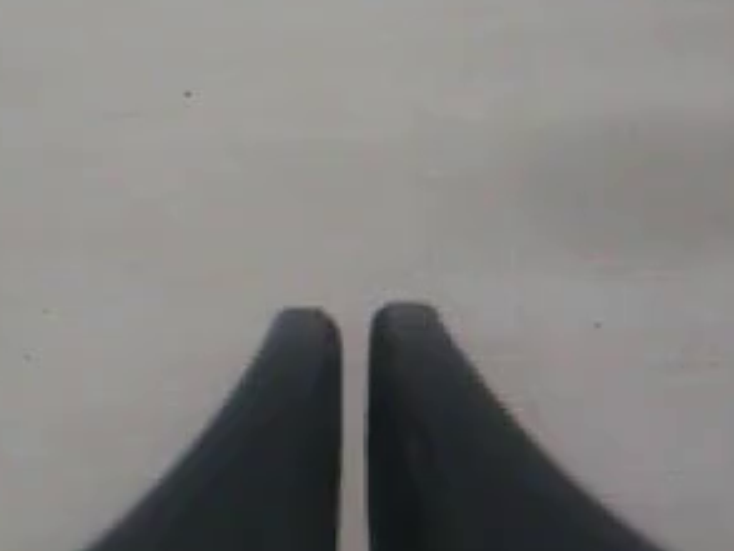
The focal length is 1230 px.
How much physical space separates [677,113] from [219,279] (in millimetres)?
196

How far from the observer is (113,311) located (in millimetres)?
391

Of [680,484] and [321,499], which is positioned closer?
[321,499]

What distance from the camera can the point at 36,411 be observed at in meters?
0.360

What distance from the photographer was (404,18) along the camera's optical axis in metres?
0.534

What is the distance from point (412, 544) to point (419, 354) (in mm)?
23

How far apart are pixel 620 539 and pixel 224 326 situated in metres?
0.313

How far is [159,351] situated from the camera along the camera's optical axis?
1.240ft

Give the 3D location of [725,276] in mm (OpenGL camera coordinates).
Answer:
(116, 0, -405)

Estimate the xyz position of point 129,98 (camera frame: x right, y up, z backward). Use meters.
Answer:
(-0.095, 0.070, -0.485)

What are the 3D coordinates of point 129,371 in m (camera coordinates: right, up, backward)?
(-0.070, -0.028, -0.372)

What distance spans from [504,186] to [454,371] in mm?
344

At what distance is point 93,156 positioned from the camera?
45.5cm

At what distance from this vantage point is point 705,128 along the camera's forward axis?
1.545 ft

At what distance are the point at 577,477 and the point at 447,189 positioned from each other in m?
0.131

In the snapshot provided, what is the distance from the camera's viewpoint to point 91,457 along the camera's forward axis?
0.348 m

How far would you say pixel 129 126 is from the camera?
18.49 inches

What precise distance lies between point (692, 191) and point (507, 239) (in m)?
0.074

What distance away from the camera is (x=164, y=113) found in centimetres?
47.7

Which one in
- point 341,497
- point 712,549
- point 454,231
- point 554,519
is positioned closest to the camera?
point 554,519

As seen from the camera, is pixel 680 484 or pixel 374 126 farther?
pixel 374 126

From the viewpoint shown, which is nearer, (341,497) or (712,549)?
(341,497)

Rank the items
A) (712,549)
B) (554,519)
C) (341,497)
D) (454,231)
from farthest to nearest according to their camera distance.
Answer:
(454,231) → (712,549) → (341,497) → (554,519)
